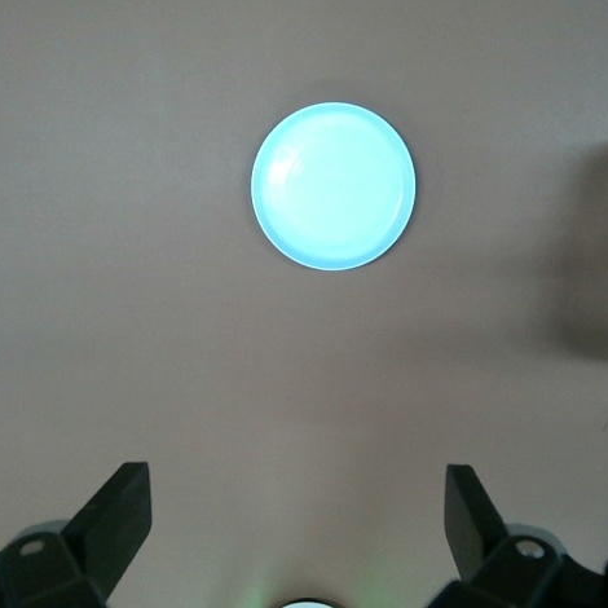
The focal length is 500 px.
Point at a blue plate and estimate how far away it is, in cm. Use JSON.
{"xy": [334, 181], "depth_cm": 57.4}
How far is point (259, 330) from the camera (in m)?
0.623
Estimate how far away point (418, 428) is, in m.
0.639
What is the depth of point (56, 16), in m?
0.560
